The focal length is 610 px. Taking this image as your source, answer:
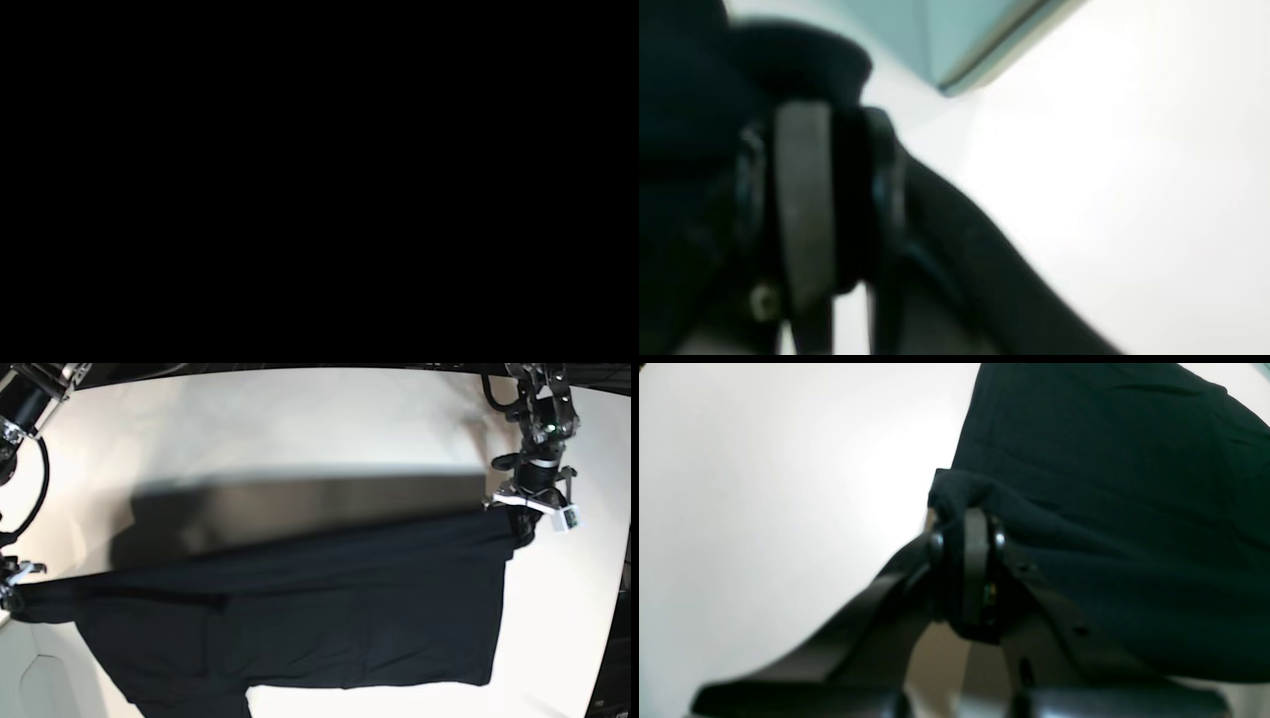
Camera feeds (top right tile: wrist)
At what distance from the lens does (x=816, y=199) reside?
0.311ft

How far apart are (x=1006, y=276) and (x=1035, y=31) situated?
202 mm

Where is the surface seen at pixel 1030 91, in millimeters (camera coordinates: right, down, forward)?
(38, -46, 338)

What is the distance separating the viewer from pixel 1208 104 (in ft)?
1.263

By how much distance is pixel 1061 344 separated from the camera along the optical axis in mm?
67

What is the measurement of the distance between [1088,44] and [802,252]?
0.296m

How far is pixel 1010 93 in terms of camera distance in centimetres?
33.3

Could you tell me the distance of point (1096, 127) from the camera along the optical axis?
1.148 feet

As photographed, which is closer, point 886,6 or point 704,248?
point 704,248

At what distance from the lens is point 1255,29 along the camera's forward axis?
16.31 inches

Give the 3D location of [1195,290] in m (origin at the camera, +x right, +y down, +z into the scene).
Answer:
(0.124, 0.060, 0.351)

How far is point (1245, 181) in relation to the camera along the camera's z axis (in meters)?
0.382

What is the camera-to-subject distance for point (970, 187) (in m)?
0.311

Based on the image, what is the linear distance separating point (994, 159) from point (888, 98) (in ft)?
0.205

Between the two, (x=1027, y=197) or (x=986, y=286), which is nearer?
(x=986, y=286)

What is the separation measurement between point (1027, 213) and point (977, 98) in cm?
6.4

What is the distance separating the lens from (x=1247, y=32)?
0.411 m

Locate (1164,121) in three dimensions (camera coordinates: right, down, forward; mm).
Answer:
(114, -31, 369)

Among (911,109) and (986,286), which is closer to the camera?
(986,286)

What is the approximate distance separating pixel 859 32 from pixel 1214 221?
0.220 meters

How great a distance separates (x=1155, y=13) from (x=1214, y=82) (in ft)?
0.172
